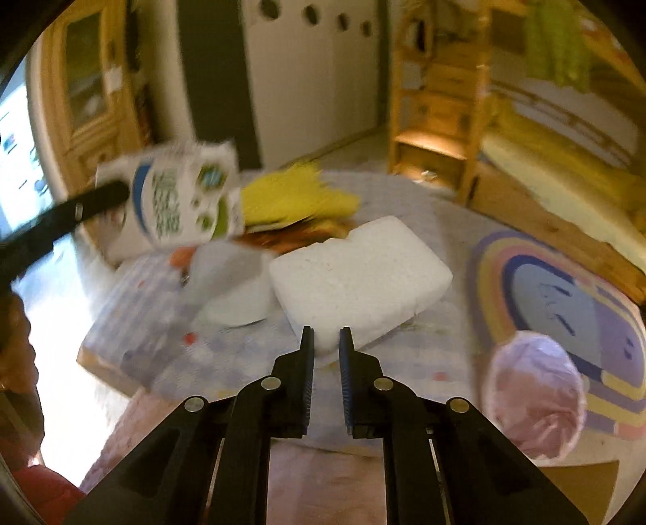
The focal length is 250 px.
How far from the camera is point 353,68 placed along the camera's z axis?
1502 mm

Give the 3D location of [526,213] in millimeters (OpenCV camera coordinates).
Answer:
(1025, -317, 946)

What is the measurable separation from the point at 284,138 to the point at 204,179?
1463 millimetres

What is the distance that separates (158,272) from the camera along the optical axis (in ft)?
0.981

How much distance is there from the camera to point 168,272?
0.297 m

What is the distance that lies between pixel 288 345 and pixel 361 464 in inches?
4.82

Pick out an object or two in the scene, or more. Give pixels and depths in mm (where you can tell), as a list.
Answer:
- yellow wrapper (299,198): 281 mm
- white bowl (238,299): 258 mm
- pink bag (537,396)
- rainbow rug (565,299)
- white foam block (359,279): 146 mm

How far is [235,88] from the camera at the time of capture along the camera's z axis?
0.918 metres

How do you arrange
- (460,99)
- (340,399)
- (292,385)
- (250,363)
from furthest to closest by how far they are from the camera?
(460,99) > (250,363) > (340,399) > (292,385)

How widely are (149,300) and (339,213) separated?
0.877ft

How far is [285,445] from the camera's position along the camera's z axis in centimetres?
15.5

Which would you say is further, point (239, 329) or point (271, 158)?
point (271, 158)

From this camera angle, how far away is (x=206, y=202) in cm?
15.2

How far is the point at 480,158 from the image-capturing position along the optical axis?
0.969m

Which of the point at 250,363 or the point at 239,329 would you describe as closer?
the point at 250,363

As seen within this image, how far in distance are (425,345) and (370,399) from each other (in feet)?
0.531

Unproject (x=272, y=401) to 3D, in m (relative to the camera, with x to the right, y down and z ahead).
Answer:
(-0.017, 0.040, 0.071)

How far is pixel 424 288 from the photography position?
0.464 ft
